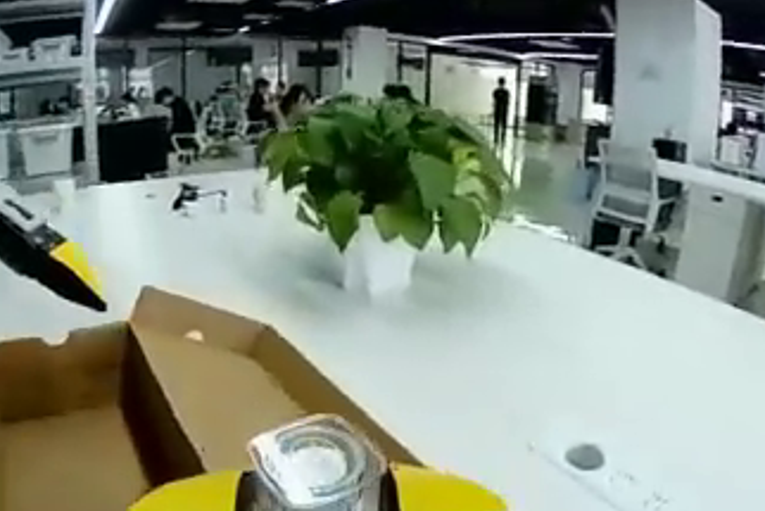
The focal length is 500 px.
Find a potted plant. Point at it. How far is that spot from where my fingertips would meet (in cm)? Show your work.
Where the fingertips would meet: pixel (360, 456), depth ≈ 12.8 cm
Potted plant: pixel (388, 172), depth ≈ 66.5 cm
Ahead = object depth - fingertip depth = 66.5 - 12.8 = 53.7 cm
Right of the fingertips ≈ 8.3 cm
Down from the fingertips ≈ -16.3 cm
Straight-line distance = √(ahead² + right² + down²) = √(53.7² + 8.3² + (-16.3)²) = 56.7 cm
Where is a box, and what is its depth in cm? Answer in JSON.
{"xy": [48, 464], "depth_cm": 36.5}
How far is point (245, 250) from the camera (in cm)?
95.4
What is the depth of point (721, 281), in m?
2.193
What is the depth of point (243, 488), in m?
0.099
